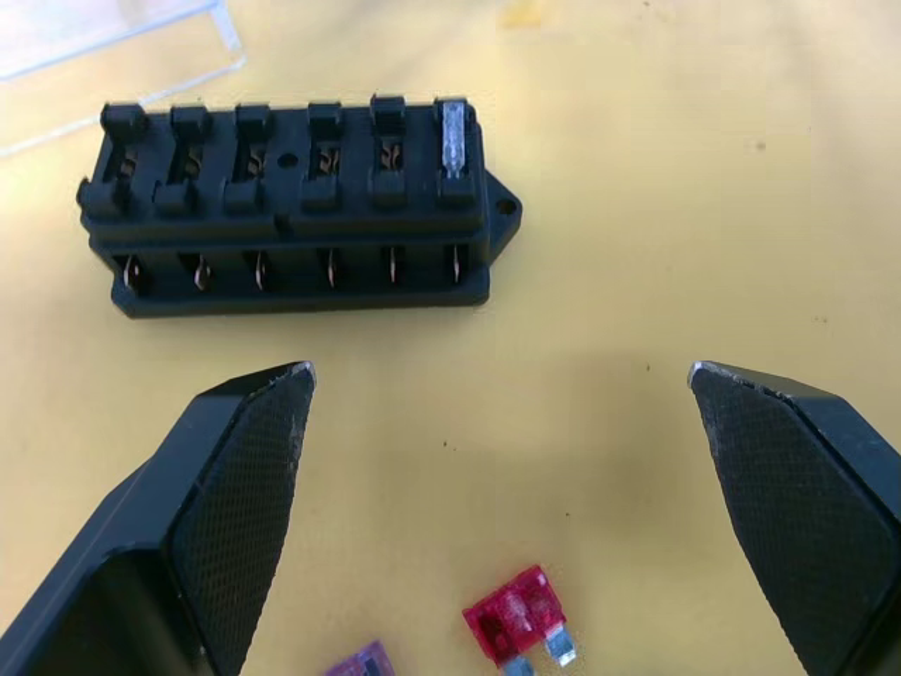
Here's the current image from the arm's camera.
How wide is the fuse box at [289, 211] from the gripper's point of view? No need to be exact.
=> About 5 cm
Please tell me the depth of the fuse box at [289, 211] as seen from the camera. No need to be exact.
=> About 12 cm
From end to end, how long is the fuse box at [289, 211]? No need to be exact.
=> About 10 cm
